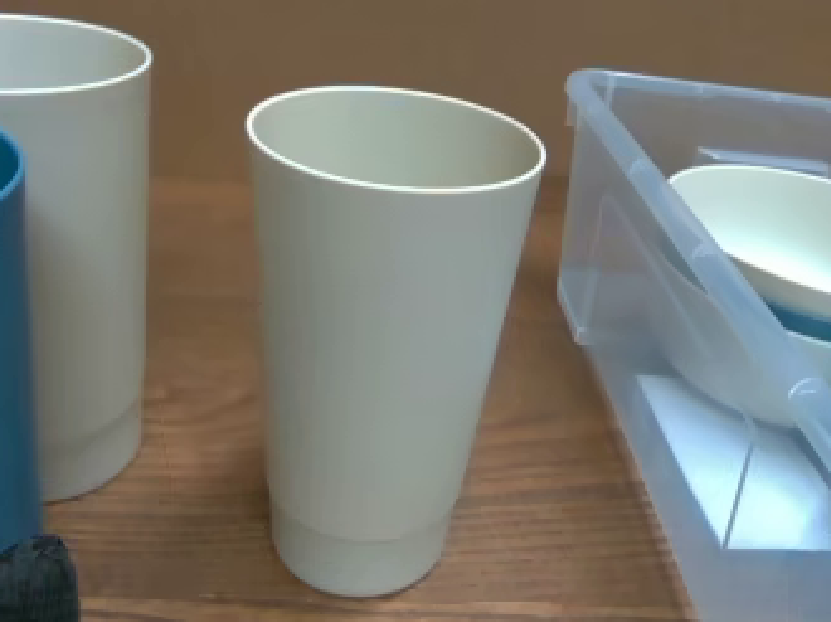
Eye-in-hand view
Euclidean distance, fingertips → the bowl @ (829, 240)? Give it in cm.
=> 44.9 centimetres.
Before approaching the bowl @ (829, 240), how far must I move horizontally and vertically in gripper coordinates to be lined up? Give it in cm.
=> Right 20.6 centimetres / down 11.6 centimetres.
